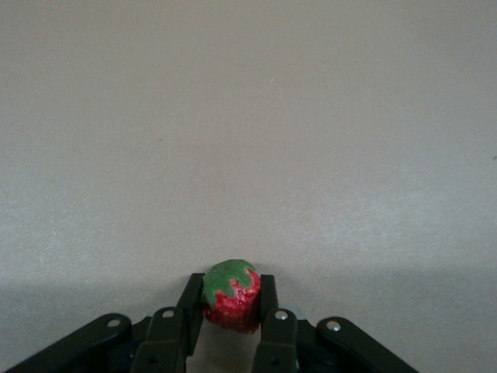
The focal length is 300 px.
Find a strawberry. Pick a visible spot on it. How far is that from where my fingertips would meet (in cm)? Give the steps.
Where the fingertips would meet: at (232, 303), depth ≈ 16.4 cm
Strawberry: at (231, 299), depth ≈ 12.9 cm
Ahead = object depth − fingertip depth = 12.9 − 16.4 = -3.5 cm
Right of the fingertips ≈ 0.2 cm
Down from the fingertips ≈ -1.5 cm
Total distance = √(ahead² + right² + down²) = √((-3.5)² + 0.2² + (-1.5)²) = 3.8 cm
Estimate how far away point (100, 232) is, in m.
0.166
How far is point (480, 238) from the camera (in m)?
0.181
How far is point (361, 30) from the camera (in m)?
0.215
